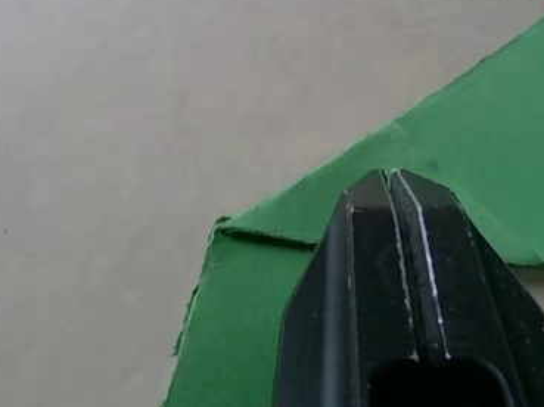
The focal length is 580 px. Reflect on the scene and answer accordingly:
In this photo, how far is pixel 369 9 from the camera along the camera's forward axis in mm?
130

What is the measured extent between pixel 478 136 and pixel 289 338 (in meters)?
0.063

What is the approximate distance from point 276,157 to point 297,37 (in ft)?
0.107

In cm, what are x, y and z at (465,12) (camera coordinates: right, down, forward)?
(4.4, -4.3, 12.5)

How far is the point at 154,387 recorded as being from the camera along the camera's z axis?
9.7cm

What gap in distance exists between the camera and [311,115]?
4.68 inches

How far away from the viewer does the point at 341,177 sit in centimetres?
11.0

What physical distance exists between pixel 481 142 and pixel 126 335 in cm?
7.3

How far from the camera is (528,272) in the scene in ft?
0.314

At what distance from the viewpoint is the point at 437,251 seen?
67mm

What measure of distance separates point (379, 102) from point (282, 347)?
65mm

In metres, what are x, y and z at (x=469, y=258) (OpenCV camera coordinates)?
(0.023, 0.006, 0.066)

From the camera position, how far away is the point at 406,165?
0.356 ft

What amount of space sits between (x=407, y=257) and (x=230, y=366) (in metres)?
0.040

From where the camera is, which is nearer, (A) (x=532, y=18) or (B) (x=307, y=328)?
(B) (x=307, y=328)

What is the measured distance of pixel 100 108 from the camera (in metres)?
0.129

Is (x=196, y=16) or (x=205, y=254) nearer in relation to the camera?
(x=205, y=254)

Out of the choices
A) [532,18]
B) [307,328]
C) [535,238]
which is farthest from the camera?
[532,18]

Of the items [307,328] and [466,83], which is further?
[466,83]

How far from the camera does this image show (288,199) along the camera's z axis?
10.9cm

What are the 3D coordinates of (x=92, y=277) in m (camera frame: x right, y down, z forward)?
(-0.032, 0.013, 0.109)

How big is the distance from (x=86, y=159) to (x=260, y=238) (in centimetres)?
4.2

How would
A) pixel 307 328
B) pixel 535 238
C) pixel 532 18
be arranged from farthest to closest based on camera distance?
pixel 532 18 > pixel 535 238 > pixel 307 328
